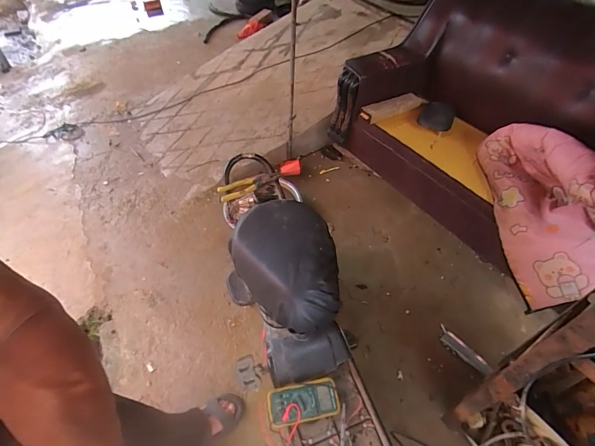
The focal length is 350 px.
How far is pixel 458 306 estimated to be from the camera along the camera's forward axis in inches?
57.61

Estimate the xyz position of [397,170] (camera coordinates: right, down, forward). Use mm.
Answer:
(499, -264, 1728)

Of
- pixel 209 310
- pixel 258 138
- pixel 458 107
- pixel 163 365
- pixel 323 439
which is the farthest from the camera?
pixel 258 138

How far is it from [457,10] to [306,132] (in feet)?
3.108

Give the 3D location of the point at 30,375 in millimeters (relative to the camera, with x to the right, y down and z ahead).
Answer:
(-227, 130, 294)

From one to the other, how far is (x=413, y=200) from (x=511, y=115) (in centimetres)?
58.6

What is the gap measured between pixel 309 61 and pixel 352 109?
83.2 centimetres

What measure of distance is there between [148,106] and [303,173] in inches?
53.90

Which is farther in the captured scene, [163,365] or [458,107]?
[458,107]

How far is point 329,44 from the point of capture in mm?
2515

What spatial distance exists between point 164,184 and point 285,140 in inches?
29.53

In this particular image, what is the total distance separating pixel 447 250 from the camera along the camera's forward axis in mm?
1637

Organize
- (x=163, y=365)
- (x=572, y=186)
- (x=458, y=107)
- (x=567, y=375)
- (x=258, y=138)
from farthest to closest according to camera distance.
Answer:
1. (x=258, y=138)
2. (x=458, y=107)
3. (x=163, y=365)
4. (x=572, y=186)
5. (x=567, y=375)

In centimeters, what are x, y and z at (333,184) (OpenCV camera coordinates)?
(20.3, -21.6, 196.3)

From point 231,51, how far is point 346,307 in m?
2.164

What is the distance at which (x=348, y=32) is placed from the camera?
2440 millimetres

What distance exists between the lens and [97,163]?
2196mm

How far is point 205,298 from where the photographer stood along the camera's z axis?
1.509 m

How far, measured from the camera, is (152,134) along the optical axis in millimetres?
2326

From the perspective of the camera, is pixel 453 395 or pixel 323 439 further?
pixel 453 395

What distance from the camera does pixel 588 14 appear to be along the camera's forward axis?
1326 mm

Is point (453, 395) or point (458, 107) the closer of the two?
point (453, 395)

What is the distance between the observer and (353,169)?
6.687 feet
